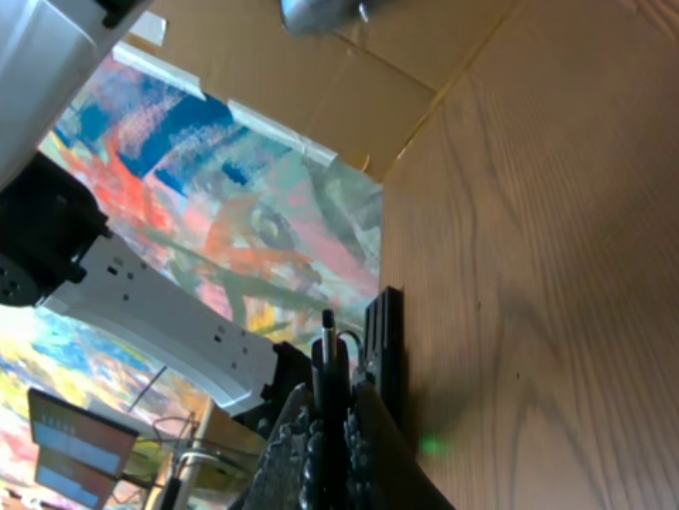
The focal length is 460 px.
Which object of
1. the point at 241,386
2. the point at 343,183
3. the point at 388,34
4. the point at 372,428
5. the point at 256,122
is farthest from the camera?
the point at 343,183

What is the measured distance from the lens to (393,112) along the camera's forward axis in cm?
86.4

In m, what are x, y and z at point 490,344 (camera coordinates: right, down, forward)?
(0.137, 0.082, 0.423)

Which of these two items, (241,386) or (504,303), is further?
(504,303)

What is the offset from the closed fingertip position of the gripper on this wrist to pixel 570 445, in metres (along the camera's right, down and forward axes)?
(0.156, 0.090, 0.210)

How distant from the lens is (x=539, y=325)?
1.240 feet

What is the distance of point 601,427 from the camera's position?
0.292 m

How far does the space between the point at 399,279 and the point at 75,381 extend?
148.9cm

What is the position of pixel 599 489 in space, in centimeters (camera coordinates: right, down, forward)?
(15.3, 13.8, 27.6)

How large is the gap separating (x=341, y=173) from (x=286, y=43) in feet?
0.921

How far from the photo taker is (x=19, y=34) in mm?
199

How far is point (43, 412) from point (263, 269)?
0.899 m

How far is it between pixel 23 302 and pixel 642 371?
40.4 cm

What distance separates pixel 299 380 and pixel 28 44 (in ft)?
1.105

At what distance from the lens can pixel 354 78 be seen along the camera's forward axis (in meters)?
0.824

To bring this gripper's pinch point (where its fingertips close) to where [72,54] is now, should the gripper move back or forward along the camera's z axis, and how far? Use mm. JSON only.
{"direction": "forward", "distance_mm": 113}

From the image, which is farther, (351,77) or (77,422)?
(77,422)

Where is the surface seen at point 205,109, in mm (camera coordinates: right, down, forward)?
(-265, -287, 895)

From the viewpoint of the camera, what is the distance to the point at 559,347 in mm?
350

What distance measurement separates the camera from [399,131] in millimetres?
890

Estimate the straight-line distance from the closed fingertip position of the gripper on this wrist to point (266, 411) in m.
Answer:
0.348

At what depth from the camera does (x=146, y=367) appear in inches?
60.61

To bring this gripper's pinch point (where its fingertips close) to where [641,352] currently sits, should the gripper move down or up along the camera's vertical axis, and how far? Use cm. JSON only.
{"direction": "down", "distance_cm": 2.6}

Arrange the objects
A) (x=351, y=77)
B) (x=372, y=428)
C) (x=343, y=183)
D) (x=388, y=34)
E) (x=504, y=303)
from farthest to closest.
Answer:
(x=343, y=183), (x=351, y=77), (x=388, y=34), (x=504, y=303), (x=372, y=428)

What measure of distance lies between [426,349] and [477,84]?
1.408 feet

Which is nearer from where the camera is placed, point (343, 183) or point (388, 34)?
point (388, 34)

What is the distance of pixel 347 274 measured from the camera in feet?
3.706
